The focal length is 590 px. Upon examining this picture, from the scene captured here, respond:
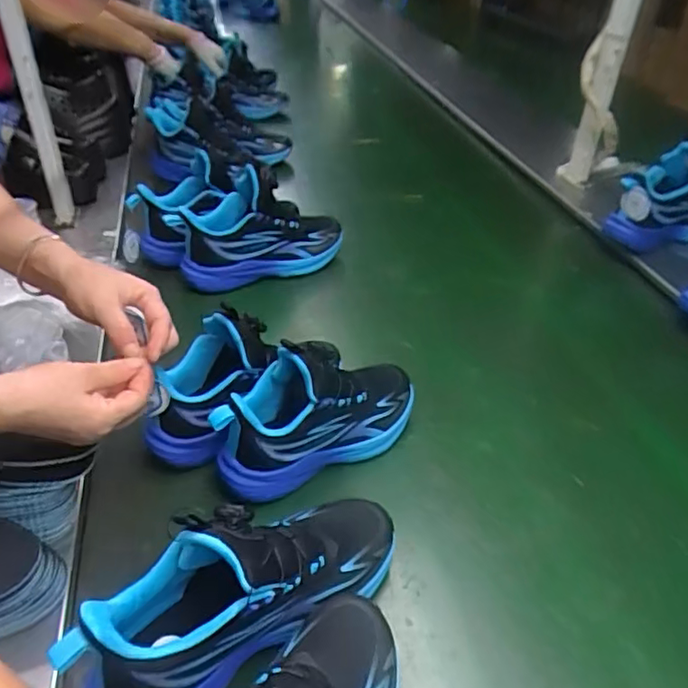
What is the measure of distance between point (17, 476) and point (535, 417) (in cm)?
52.8

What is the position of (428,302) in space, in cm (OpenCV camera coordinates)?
(11.7, -5.8, 81.7)

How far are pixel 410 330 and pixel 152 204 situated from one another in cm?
40.4

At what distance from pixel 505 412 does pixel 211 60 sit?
1127 millimetres

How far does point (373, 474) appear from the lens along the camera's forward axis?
0.605 m

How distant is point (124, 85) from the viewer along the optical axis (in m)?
1.332

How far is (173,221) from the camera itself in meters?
0.813

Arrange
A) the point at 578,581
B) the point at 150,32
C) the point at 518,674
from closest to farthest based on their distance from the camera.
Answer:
1. the point at 518,674
2. the point at 578,581
3. the point at 150,32

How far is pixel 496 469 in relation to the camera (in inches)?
24.49

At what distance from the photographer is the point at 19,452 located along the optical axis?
47.9cm

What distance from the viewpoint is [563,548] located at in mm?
550

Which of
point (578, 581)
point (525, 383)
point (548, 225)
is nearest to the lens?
point (578, 581)

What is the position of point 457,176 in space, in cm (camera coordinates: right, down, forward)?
(22.1, -32.7, 115.3)

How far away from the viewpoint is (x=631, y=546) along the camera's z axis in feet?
1.788

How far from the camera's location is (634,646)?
0.473 meters

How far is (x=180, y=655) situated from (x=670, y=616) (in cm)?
39.2

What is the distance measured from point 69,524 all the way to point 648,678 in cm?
49.0

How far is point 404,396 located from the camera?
0.636 meters

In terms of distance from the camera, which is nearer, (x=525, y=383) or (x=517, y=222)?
(x=525, y=383)

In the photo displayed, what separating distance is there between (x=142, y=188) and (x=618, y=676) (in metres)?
0.785

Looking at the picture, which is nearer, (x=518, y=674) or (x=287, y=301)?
(x=518, y=674)

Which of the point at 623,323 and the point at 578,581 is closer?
the point at 578,581

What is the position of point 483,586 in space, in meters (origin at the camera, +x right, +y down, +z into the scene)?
(0.122, 0.212, 0.518)
